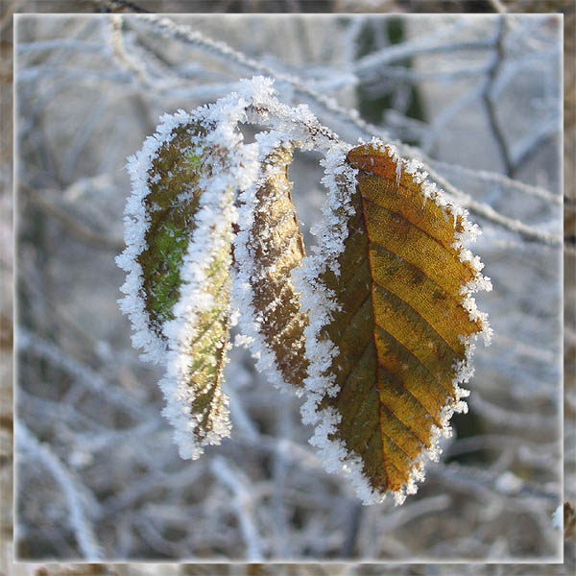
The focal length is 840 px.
Of the two, the branch at x=66, y=490 and the twig at x=347, y=116, the farther is the branch.
The golden leaf at x=394, y=325 appears at a camera distance of 0.14 m.
The Euclidean distance from the twig at x=347, y=116 to the golden leaf at x=394, y=325 measures 0.06 m.
